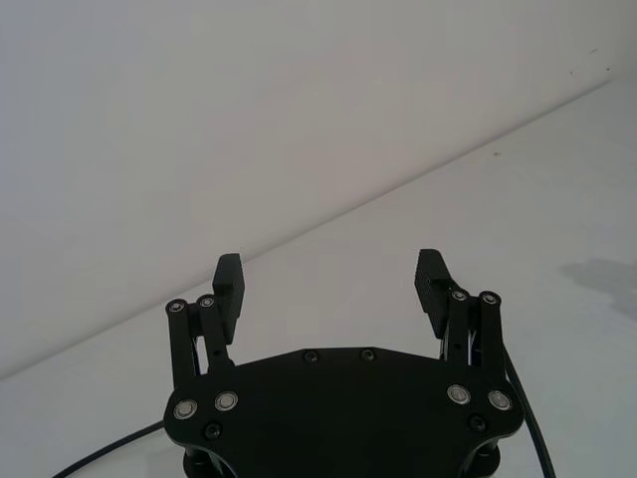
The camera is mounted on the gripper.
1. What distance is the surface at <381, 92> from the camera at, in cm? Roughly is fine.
48 cm.
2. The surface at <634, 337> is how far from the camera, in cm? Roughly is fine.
31 cm.
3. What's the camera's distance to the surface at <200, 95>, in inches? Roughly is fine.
15 in.
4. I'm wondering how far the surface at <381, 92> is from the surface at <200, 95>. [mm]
222 mm.
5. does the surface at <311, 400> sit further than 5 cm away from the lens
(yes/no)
Yes.
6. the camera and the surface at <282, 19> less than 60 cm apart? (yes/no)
Yes.
